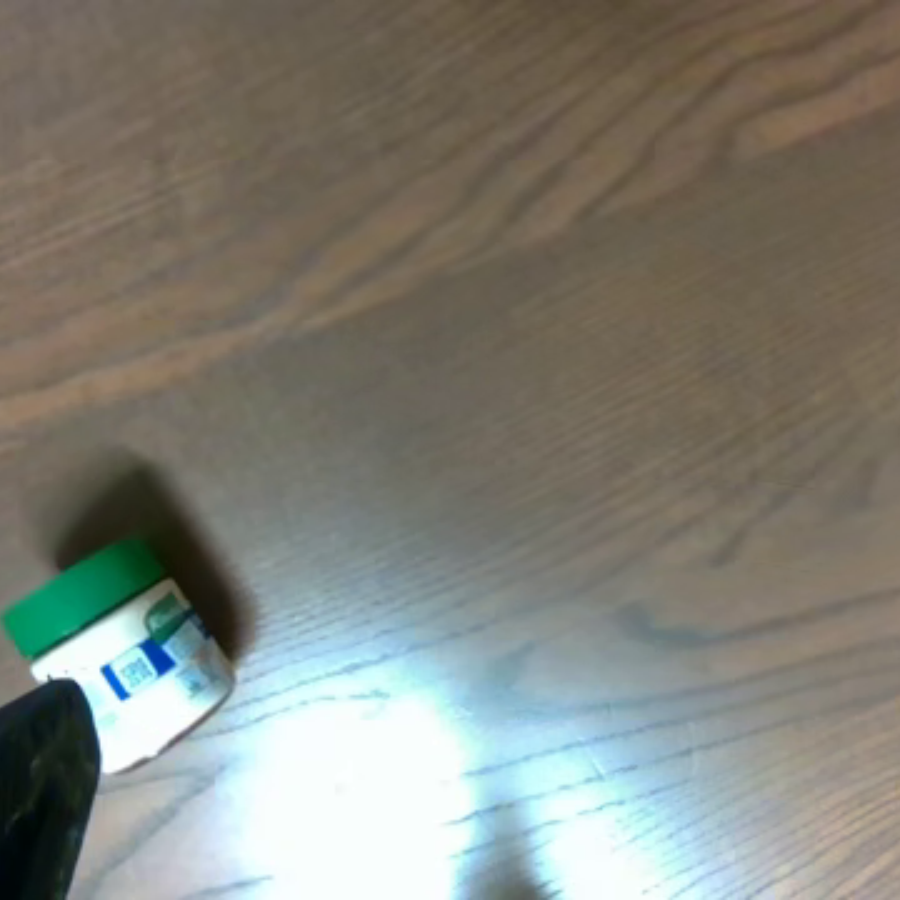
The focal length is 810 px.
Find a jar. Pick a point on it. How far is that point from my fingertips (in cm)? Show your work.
Where the fingertips would meet: pixel (486, 744), depth ≈ 9.5 cm
Jar: pixel (108, 633), depth ≈ 32.2 cm
Forward = object depth - fingertip depth = 32.2 - 9.5 = 22.7 cm
Right of the fingertips ≈ -15.1 cm
Down from the fingertips ≈ 4.0 cm
Straight-line distance = √(forward² + right² + down²) = √(22.7² + (-15.1)² + 4.0²) = 27.6 cm
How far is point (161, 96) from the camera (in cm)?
37.6
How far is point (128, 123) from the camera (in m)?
0.376
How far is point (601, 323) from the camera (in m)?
0.390
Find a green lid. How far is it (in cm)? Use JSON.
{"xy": [91, 588], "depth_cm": 33.0}
